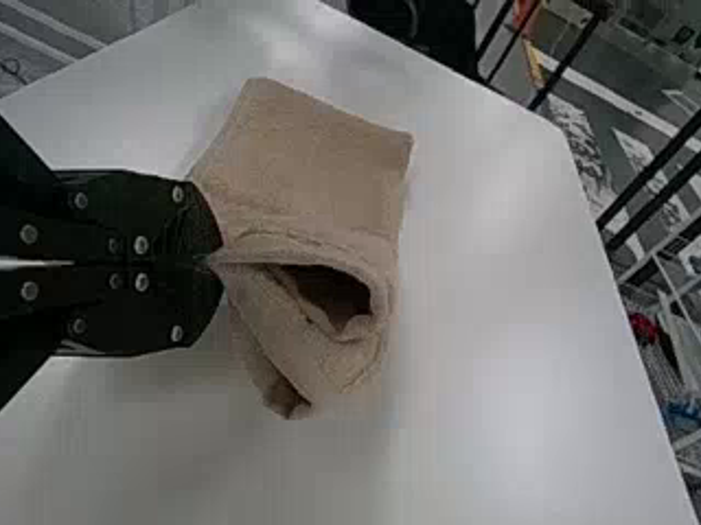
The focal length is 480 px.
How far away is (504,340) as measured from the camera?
392mm

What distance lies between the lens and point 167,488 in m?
0.233

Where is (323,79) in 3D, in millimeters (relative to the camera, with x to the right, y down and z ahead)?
(-33, -230, 598)

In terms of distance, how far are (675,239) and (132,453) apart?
1.987m

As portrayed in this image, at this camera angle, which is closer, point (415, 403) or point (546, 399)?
point (415, 403)

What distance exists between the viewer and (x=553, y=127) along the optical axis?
811 mm

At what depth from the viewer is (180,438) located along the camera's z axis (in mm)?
250

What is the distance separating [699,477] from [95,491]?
6.322 ft

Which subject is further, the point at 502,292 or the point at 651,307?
the point at 651,307

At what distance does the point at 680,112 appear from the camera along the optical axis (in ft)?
20.097

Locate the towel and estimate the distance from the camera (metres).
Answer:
[318,165], 0.445 metres

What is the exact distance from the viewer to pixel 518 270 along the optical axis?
471 millimetres

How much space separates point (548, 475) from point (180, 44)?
539 millimetres

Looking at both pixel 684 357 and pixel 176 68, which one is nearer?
pixel 176 68

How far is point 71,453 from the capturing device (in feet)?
0.753

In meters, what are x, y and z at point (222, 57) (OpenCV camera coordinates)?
(-0.142, -0.229, 0.539)

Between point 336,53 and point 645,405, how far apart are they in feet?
1.885

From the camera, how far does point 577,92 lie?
4530 millimetres
